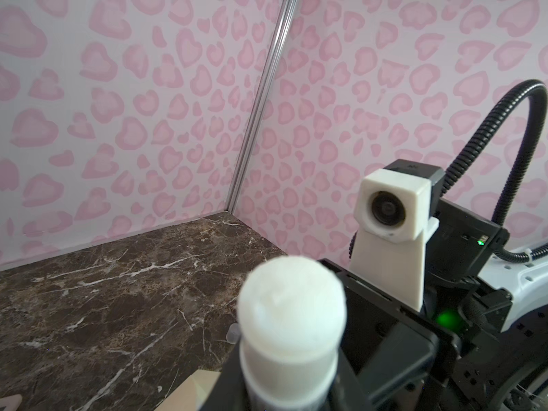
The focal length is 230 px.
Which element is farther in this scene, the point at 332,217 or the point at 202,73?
the point at 332,217

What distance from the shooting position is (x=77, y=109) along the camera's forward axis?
45.2cm

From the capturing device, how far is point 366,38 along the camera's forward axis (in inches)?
25.83

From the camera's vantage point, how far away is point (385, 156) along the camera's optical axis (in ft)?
2.21

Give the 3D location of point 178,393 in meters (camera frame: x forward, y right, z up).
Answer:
(0.356, -0.143, -0.266)

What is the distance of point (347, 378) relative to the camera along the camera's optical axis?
0.214ft

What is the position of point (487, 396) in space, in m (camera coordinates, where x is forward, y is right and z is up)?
(0.327, 0.319, -0.265)

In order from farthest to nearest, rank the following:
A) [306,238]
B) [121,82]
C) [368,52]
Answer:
[306,238], [368,52], [121,82]

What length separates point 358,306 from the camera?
0.15 metres

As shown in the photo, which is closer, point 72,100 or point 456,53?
point 72,100

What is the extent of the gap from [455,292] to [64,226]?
27.32 inches

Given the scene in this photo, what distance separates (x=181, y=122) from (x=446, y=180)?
64.5 centimetres

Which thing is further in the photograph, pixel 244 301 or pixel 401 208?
pixel 401 208

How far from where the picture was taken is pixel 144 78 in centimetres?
52.3

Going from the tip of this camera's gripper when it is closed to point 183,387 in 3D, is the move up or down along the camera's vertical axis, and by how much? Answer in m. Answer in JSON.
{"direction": "down", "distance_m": 0.214}

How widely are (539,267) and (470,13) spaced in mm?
632

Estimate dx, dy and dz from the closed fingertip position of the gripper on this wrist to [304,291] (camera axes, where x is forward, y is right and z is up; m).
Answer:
(-0.041, 0.003, 0.032)

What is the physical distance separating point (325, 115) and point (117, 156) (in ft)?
1.93

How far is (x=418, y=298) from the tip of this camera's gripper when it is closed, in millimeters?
99

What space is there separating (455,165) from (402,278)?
0.252ft

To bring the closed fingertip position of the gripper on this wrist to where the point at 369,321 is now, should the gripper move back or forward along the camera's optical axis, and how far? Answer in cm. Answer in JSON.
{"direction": "forward", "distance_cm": 4.7}

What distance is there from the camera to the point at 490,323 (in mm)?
202

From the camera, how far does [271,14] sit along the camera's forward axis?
72.1 centimetres

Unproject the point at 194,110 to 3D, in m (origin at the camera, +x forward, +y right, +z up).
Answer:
(0.654, -0.219, 0.248)

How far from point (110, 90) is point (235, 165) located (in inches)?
18.21

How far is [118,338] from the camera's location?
40.0cm

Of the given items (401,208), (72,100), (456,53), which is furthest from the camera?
(456,53)
